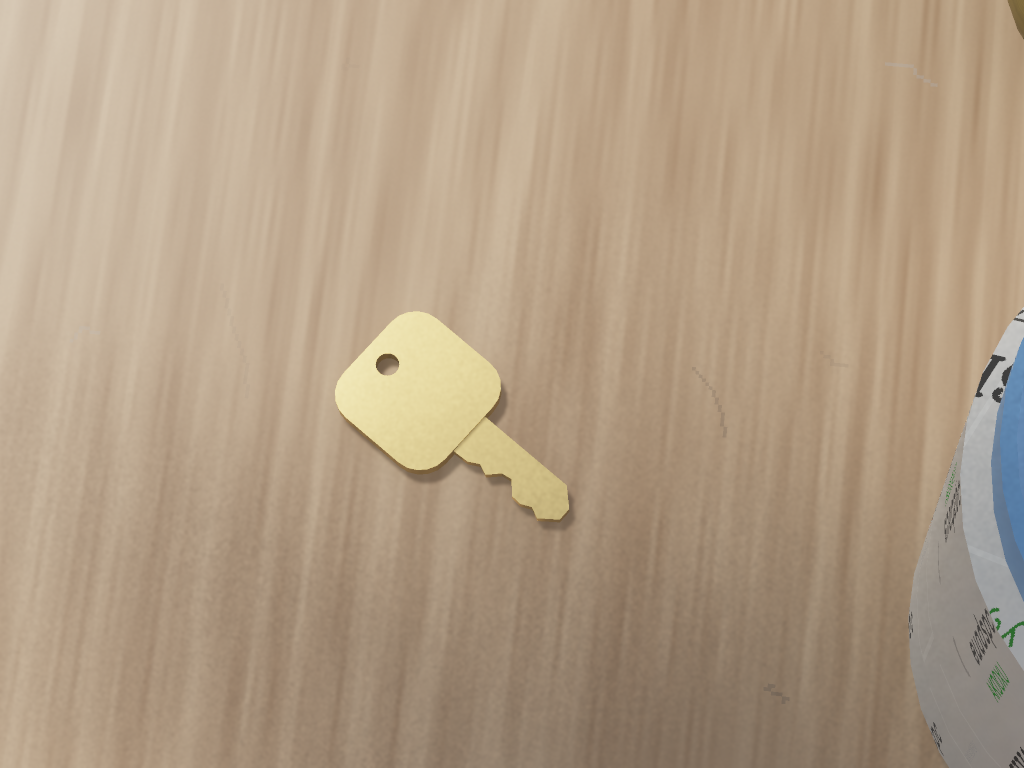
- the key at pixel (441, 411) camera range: 54.7 centimetres.
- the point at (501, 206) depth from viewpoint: 56.1 centimetres.
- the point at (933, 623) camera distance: 49.2 centimetres.
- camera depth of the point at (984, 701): 47.2 centimetres.
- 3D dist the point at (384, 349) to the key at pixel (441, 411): 1.5 centimetres.
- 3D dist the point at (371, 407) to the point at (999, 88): 12.3 centimetres.
